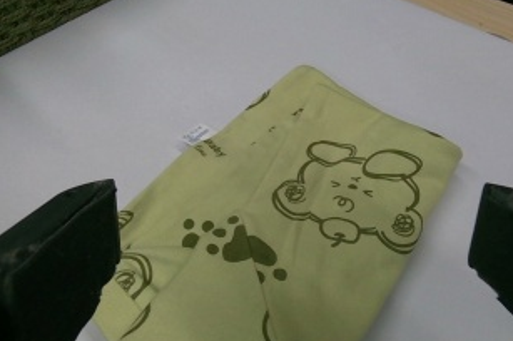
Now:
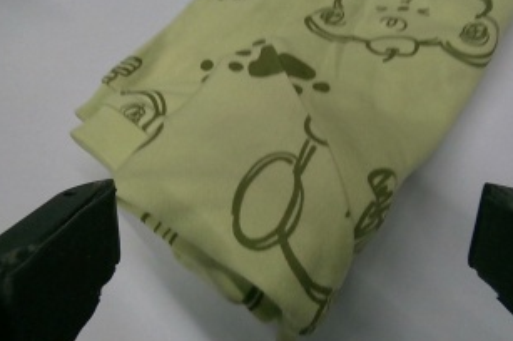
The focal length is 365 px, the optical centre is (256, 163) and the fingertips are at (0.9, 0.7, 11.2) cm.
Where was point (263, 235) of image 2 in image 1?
out of view
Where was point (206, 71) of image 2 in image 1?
[187, 229]
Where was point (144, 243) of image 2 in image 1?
out of view
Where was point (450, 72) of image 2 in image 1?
[382, 259]
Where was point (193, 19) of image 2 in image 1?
[179, 173]
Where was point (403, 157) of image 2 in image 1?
out of view
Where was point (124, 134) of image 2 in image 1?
[116, 300]
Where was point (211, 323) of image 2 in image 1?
out of view
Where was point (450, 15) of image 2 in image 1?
[387, 200]
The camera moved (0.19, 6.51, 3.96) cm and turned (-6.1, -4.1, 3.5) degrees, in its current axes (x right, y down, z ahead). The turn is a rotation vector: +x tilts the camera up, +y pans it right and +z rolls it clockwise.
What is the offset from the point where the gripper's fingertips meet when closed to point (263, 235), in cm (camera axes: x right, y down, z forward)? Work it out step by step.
In image 1: out of view, so can't triangulate
Estimated depth ≈ 10.3 cm
Right of the camera = (x - centre x) × depth / focal length = (263 - 256) × 10.3 / 365 = 0.2 cm
Down from the camera = (y - centre y) × depth / focal length = (235 - 163) × 10.3 / 365 = 2.0 cm
Offset = (right, down, depth) - fingertips = (0.2, 2.0, 10.3) - (0.9, 0.7, 11.2) = (-0.7, 1.3, -0.9) cm
If I closed now, would that point be between the fingertips? maybe
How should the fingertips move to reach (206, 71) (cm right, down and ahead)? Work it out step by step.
In image 1: (187, 229)
Lens distortion: small
Without the rotation = (187, 229) rotated by (6.1, 4.1, -3.5) degrees = (217, 192)
Parallax in y = 192 - 71 = 121 px
Pixels from centre = 192 - 163 = 29 px
Depth = (focal length × move down - pixels from centre × move ahead) / parallax = (365 × 6.51 - 29 × 3.96) / 121 = (2376.15 - 114.84) / 121 = 2261.31 / 121 = 18.7 cm
Right of the camera = (x - centre x) × depth / focal length = (206 - 256) × 18.7 / 365 = -2.6 cm
Down from the camera = (y - centre y) × depth / focal length = (71 - 163) × 18.7 / 365 = -4.7 cm
Offset = (right, down, depth) - fingertips = (-2.6, -4.7, 18.7) - (0.9, 0.7, 11.2) = (-3.5, -5.4, 7.5) cm
If I closed now, would that point be between the fingertips? no
